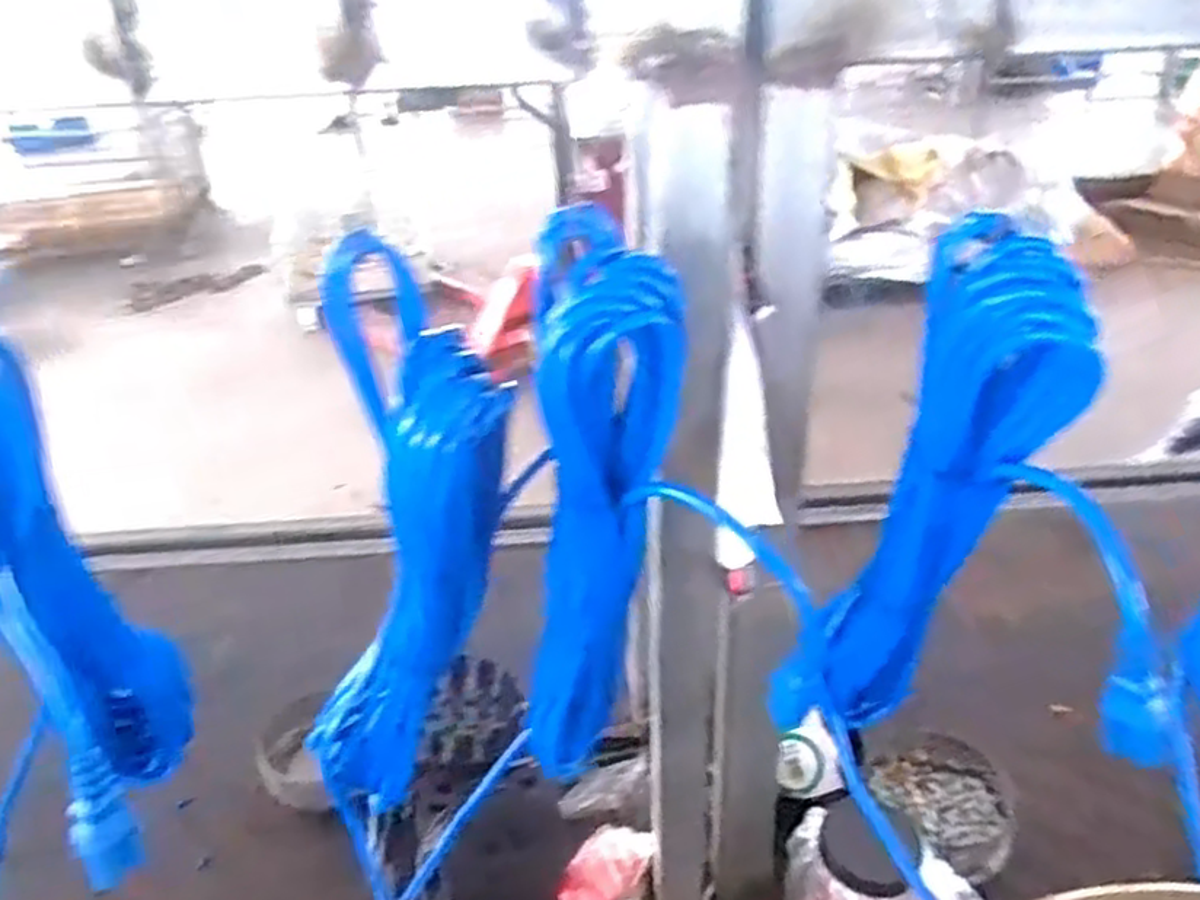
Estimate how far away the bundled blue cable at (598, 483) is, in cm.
52.8
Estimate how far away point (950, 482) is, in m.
0.487
